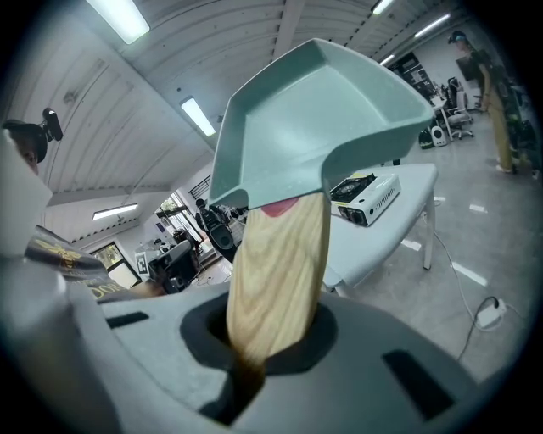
<question>the depth at the spot at pixel [241, 212]?</question>
<answer>3.66 m</answer>
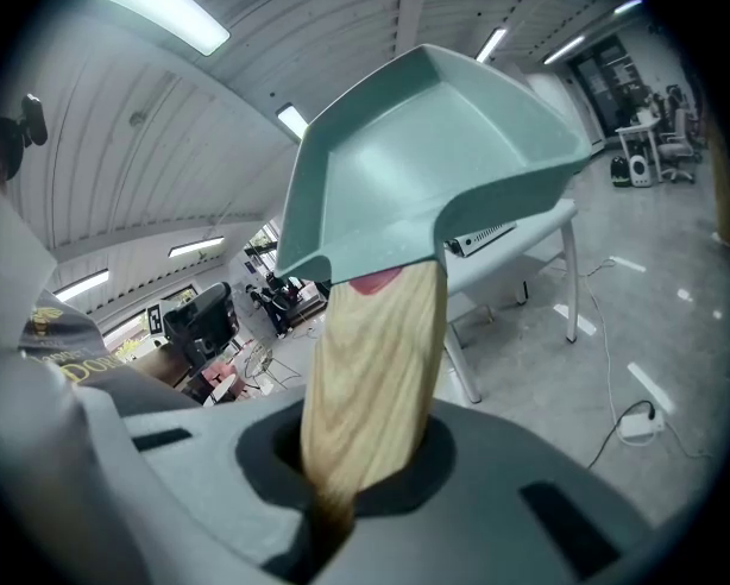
<question>the depth at the spot at pixel [237, 190]?</question>
<answer>2.50 m</answer>
